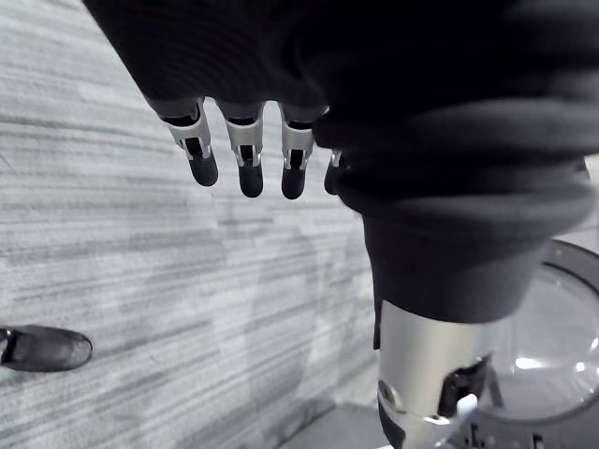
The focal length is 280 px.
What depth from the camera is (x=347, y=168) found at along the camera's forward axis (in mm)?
65

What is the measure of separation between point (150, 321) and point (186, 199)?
10.47 inches

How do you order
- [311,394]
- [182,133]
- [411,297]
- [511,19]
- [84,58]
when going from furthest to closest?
1. [311,394]
2. [84,58]
3. [182,133]
4. [411,297]
5. [511,19]

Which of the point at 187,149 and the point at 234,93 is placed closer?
the point at 234,93

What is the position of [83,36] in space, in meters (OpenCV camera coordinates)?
(-0.459, -0.409, 0.580)

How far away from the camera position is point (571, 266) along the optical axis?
374mm

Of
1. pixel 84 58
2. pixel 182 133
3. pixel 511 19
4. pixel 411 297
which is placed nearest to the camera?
pixel 511 19

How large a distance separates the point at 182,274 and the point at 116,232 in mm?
146

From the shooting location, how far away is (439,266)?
0.057 meters

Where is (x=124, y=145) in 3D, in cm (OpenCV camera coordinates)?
(-37.2, -18.3, 58.4)

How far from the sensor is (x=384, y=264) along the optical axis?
0.217ft

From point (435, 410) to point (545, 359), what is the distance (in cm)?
45.5

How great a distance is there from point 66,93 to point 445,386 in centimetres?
74.6

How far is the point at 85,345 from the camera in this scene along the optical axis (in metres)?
0.472

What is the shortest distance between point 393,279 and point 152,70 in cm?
7.3

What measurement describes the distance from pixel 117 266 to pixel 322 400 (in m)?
0.598

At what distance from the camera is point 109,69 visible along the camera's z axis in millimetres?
597

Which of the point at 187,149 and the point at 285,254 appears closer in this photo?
the point at 187,149

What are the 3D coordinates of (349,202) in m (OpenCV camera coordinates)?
(0.010, -0.007, 0.066)

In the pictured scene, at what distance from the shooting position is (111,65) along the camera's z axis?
602 millimetres

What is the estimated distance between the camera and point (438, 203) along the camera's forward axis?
1.96 inches

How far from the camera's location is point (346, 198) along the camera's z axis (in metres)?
0.066

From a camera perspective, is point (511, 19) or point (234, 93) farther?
point (234, 93)
